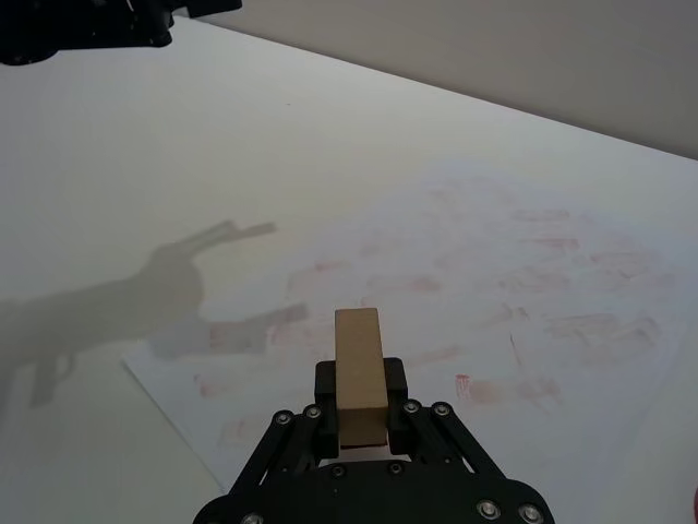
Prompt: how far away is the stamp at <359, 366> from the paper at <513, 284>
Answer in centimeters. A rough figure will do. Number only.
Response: 14

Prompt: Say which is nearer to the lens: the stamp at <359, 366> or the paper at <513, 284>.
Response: stamp

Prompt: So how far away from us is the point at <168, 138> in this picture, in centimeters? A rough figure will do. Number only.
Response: 41

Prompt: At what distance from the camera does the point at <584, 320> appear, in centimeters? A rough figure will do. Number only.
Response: 24

